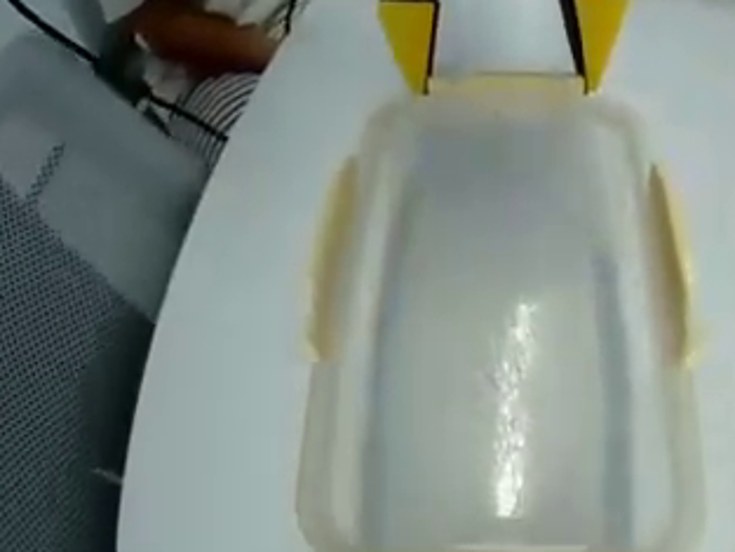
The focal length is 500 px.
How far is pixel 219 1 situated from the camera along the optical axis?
0.633 meters

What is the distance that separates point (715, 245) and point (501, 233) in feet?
0.388

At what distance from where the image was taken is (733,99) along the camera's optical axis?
266 millimetres

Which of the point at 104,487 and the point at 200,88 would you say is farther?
the point at 200,88

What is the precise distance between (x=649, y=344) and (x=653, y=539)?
0.259 feet

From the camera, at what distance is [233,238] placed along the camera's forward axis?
28.5cm

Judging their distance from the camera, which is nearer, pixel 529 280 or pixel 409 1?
pixel 409 1

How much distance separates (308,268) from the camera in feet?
0.850

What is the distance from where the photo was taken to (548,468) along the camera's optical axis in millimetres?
156

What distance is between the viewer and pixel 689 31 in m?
0.316

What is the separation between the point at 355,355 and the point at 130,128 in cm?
22.6

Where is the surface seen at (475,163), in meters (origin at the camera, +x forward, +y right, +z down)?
(0.231, 0.049, -0.055)

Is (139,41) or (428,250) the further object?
(139,41)

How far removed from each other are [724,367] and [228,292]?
0.252m

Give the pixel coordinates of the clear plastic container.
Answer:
(506, 362)

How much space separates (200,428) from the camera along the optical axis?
0.751 feet

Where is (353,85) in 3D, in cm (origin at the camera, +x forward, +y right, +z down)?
(33.6, -1.5, -13.4)

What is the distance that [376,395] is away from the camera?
0.189m
